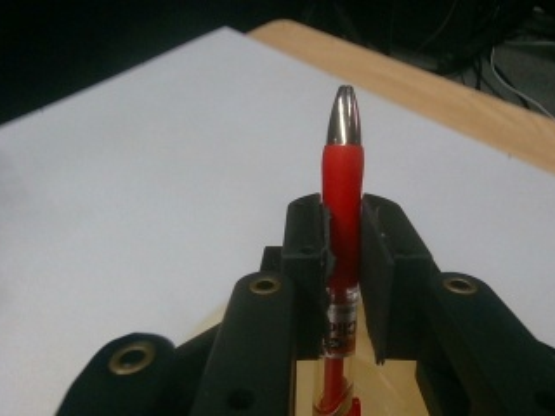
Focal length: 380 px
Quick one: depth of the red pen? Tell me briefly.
9.7 cm from the camera.
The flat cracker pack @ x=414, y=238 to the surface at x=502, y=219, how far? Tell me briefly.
I'd need a view that shows the flat cracker pack, and this one doesn't.
